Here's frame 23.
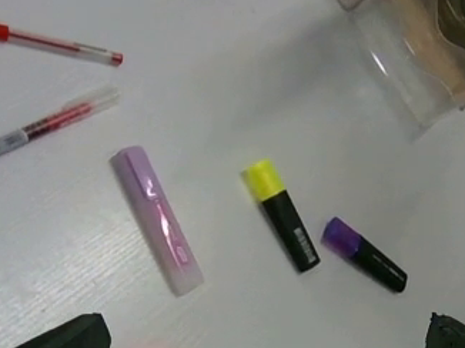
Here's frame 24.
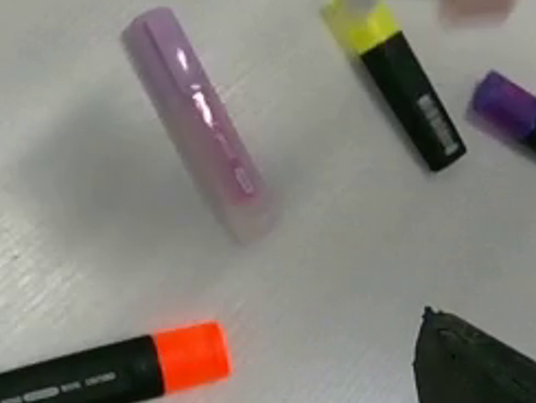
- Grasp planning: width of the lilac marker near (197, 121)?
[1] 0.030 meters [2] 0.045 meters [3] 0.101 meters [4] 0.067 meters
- [1] 0.030 meters
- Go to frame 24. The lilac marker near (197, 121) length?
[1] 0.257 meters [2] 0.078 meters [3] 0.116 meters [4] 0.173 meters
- [3] 0.116 meters
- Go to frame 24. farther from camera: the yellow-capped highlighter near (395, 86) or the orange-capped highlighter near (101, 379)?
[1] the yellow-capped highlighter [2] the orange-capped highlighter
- [1] the yellow-capped highlighter
